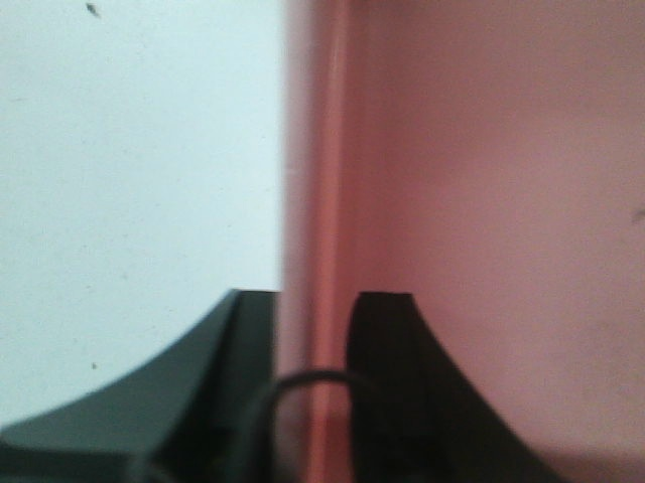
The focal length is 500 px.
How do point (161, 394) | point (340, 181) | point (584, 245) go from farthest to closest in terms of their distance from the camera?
point (340, 181) > point (584, 245) > point (161, 394)

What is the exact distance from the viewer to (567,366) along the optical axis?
0.517 feet

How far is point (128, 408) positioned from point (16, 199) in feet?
0.589

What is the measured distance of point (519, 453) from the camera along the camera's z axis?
0.213 feet

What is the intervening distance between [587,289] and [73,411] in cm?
14.6

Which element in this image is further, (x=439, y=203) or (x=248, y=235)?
(x=248, y=235)

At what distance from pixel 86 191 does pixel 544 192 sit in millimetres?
172

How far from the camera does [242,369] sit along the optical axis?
3.35 inches

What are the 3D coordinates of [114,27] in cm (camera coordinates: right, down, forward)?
(-7.8, -7.6, 19.9)

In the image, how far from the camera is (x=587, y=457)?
16.8 centimetres

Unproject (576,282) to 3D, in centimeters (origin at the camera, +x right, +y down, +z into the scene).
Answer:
(8.1, 2.0, 15.4)

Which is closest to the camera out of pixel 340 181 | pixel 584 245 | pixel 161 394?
pixel 161 394

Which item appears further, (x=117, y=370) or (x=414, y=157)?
(x=117, y=370)

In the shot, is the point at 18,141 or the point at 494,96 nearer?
the point at 494,96

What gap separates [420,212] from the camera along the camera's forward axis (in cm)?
16.6

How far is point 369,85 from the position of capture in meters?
0.173

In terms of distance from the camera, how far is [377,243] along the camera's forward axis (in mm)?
177

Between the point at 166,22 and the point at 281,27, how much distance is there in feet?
0.146

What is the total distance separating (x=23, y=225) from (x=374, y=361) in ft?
0.606

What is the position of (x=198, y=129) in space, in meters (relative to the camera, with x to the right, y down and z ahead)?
(-0.045, -0.035, 0.197)

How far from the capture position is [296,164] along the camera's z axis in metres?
0.201

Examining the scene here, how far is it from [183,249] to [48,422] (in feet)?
0.465

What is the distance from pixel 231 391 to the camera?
0.081m
